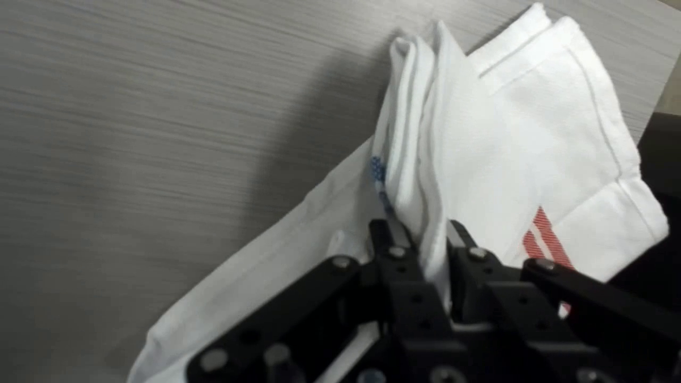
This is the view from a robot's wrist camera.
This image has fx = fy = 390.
[INFO] d(the spot at (347, 155), the spot at (73, 85)) (mm): 137
[INFO] measured distance the spot at (32, 268) to the spot at (651, 322) (mm): 258
[INFO] the spot at (396, 134) camera depth (mm): 160
[INFO] distance camera to the spot at (347, 155) (mm): 225
